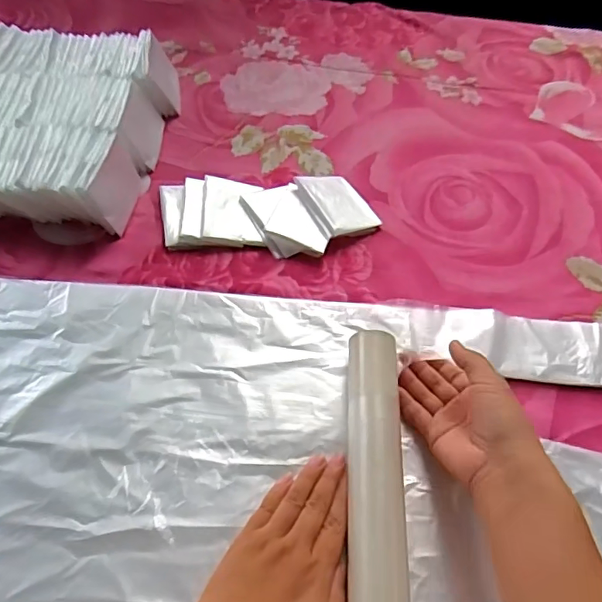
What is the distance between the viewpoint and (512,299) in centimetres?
48.2

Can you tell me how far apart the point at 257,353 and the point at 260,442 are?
79 mm

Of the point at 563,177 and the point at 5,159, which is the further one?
the point at 563,177

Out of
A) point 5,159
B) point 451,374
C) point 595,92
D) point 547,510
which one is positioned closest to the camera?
point 547,510

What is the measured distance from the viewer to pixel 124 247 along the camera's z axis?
19.18 inches

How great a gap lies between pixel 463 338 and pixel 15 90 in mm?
529

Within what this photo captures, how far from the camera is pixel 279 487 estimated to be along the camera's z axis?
0.36 m

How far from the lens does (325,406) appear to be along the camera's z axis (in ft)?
1.34

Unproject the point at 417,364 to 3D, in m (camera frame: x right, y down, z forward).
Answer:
(0.098, 0.054, 0.420)

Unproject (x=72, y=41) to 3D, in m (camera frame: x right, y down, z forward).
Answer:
(-0.269, -0.306, 0.587)

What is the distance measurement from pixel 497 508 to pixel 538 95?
22.87 inches

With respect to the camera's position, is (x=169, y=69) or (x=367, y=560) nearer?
(x=367, y=560)

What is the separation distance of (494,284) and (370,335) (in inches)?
6.31

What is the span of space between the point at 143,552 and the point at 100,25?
0.67m

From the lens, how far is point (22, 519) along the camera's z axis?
1.135ft

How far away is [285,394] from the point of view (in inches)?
16.18

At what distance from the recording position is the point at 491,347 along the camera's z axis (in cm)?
44.1

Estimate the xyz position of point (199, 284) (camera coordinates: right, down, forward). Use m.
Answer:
(-0.095, -0.016, 0.468)

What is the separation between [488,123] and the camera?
2.069ft

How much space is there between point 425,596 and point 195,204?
39.2 centimetres

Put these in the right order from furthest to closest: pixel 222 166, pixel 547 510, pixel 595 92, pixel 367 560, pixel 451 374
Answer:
pixel 595 92 > pixel 222 166 > pixel 451 374 > pixel 367 560 > pixel 547 510

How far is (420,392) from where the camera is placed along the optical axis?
1.334 feet
